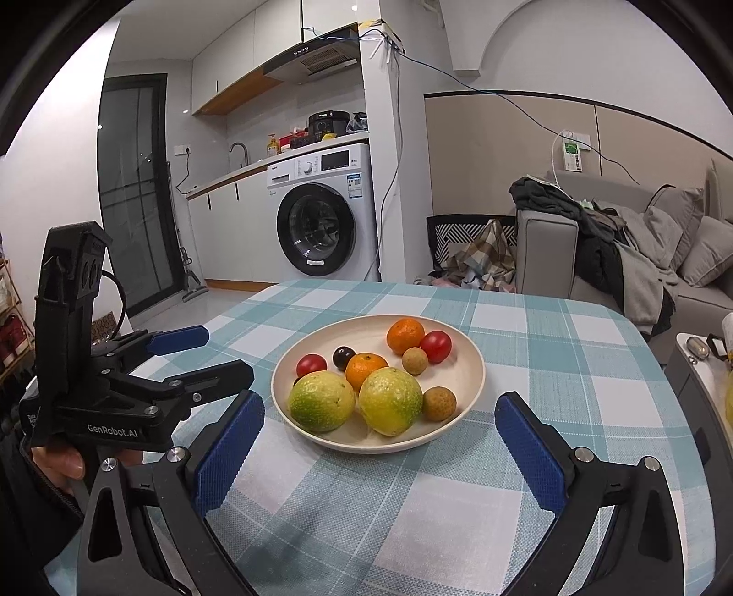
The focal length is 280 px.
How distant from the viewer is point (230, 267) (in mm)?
1970

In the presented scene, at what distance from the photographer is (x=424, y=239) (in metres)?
1.51

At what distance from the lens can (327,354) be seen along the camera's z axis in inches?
12.39

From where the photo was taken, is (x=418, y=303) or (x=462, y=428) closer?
(x=462, y=428)

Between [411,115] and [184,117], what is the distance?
6.803 feet

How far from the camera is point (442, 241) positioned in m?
1.61

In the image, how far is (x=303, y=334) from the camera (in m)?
0.38

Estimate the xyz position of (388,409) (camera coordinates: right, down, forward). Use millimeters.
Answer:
(6, 63, 185)

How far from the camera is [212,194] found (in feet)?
5.67

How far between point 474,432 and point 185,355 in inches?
15.42

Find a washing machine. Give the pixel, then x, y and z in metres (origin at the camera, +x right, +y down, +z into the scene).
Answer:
(321, 216), at (-0.342, -0.598, 1.557)

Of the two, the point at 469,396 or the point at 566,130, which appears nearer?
the point at 469,396

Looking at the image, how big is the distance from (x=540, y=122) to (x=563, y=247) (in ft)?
3.14

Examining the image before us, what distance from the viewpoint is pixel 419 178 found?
4.434 ft

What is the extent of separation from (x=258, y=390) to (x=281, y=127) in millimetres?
2305

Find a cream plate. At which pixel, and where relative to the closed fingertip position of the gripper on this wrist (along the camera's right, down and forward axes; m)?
(463, 381), offset (0.077, 0.023, 0.122)

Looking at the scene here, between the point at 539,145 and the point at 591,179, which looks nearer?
the point at 591,179

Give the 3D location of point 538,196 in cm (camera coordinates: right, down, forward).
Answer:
(55.9, -42.5, 80.9)

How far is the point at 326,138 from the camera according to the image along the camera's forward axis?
122.6 cm
